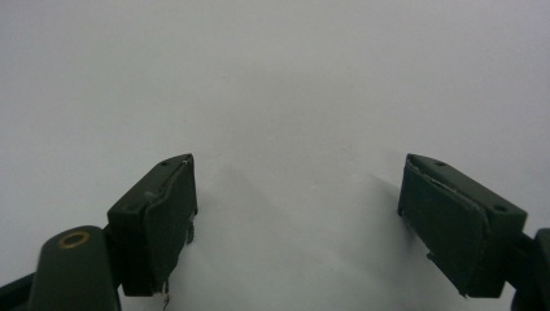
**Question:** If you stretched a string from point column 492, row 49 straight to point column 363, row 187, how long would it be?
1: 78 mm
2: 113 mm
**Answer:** 2

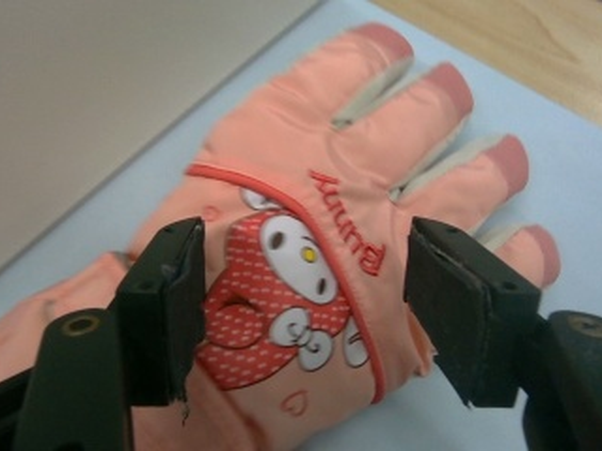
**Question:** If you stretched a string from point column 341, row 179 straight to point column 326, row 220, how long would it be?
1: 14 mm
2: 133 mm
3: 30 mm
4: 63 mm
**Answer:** 1

